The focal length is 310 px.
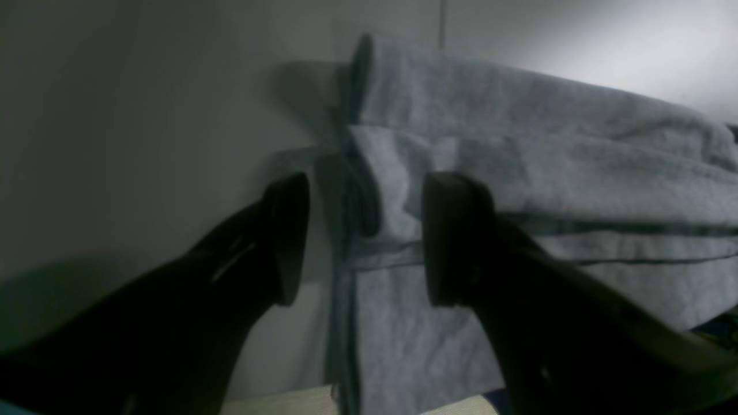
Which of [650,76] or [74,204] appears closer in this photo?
[74,204]

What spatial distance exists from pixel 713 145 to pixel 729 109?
53 mm

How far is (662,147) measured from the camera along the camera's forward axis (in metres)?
0.247

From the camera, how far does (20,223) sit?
12.3 cm

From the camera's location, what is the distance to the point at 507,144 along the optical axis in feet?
0.636

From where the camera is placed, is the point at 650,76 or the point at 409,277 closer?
the point at 409,277

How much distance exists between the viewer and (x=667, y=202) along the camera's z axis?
0.237 m

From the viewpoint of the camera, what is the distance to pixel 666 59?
257mm

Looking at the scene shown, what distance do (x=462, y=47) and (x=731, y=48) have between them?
0.307 m

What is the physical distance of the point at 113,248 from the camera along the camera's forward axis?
0.435ft

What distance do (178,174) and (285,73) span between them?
71mm

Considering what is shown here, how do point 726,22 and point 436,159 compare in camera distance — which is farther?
point 726,22

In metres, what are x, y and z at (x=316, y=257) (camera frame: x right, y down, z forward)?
(-0.030, 0.024, 0.160)

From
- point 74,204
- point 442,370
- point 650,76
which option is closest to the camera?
point 74,204

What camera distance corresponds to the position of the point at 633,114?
0.763 feet

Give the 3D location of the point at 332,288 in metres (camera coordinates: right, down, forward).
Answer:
(-0.022, 0.040, 0.162)

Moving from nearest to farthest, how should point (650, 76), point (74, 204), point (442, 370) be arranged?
point (74, 204), point (442, 370), point (650, 76)

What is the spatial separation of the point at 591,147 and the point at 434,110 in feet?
0.416

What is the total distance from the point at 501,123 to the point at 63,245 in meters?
0.229

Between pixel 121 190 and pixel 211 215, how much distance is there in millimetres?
37

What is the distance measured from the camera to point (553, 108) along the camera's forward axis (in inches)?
8.21

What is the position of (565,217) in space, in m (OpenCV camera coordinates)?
(0.123, 0.004, 0.202)

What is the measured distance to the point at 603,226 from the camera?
0.220 metres
